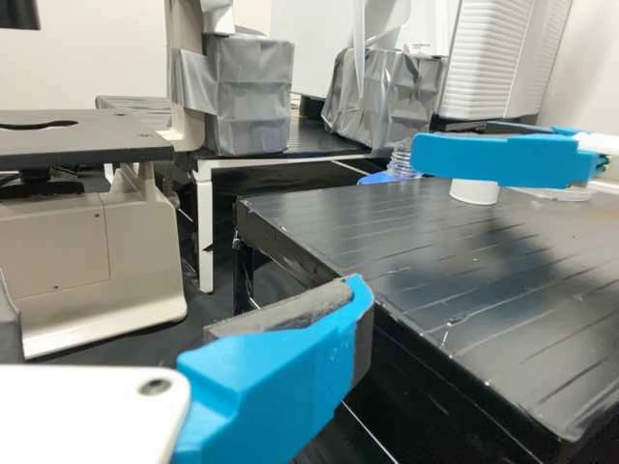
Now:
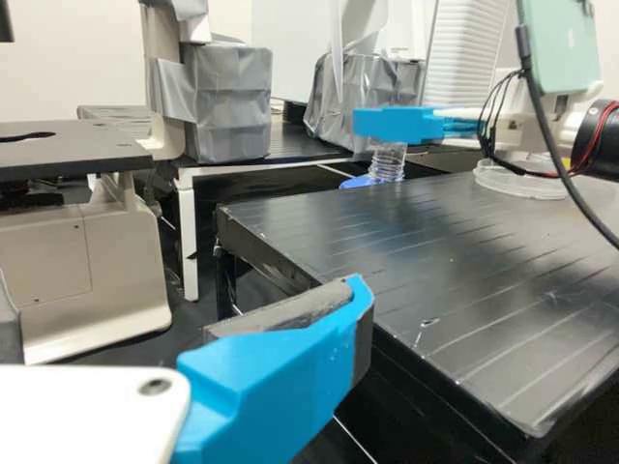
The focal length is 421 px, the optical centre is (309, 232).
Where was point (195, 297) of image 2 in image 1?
[210, 289]
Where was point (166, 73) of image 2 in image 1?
[189, 65]
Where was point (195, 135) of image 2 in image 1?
[215, 128]
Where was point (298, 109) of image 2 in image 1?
[315, 104]
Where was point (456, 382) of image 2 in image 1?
[486, 382]
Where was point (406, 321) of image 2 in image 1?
[432, 320]
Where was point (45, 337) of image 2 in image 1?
[63, 324]
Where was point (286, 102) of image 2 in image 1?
[303, 97]
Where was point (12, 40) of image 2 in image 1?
[38, 27]
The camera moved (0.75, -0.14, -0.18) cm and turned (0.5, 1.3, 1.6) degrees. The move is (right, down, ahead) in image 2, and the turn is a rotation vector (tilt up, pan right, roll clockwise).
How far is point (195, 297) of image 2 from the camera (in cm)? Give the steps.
In image 1: (210, 289)
Lens distortion: small
With the camera's turn undone = (210, 289) rotated by (-0.5, -1.3, -1.6) degrees = (201, 296)
Disparity in x = 201 - 195 = 6 px, too small to triangulate
Estimated depth: about 47.0 cm
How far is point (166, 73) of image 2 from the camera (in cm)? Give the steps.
In image 1: (189, 65)
Lens distortion: small
With the camera's turn undone = (189, 65) rotated by (-0.5, -1.3, -1.6) degrees = (174, 72)
Disparity in x = 174 - 166 = 8 px, too small to triangulate
Estimated depth: about 38.2 cm
